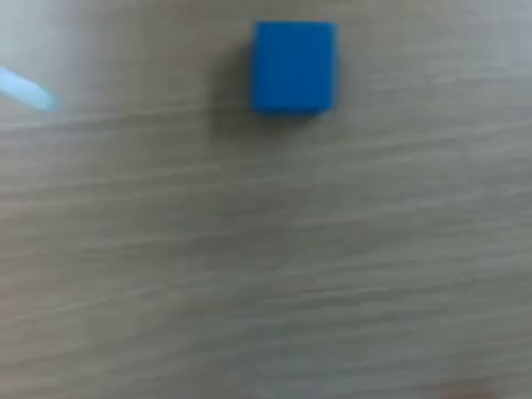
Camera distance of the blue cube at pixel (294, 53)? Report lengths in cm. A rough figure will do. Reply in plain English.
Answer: The blue cube at pixel (294, 53) has a depth from the camera of 21 centimetres.
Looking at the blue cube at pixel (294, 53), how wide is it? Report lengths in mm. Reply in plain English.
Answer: The true width of the blue cube at pixel (294, 53) is 26 millimetres.
